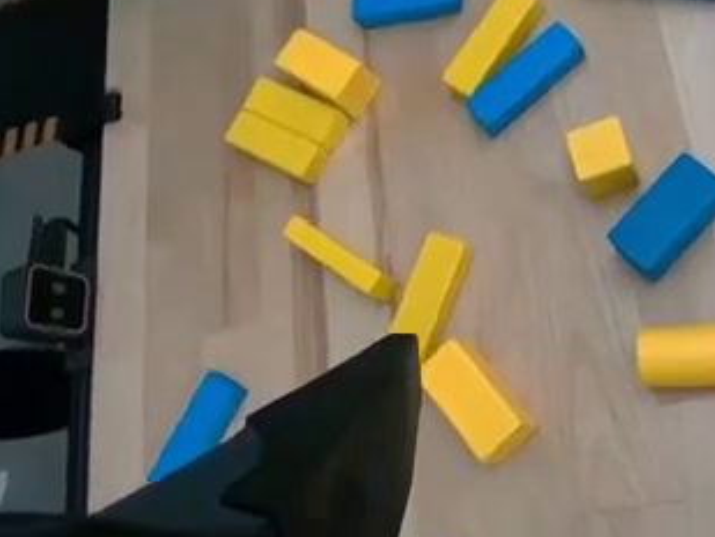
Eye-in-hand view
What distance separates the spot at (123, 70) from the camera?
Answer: 62.4 cm
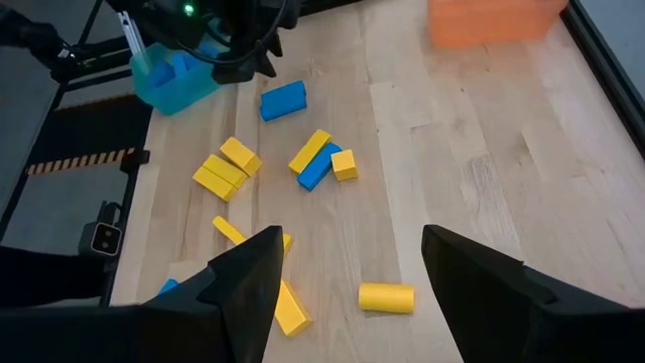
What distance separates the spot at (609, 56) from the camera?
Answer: 43.2 cm
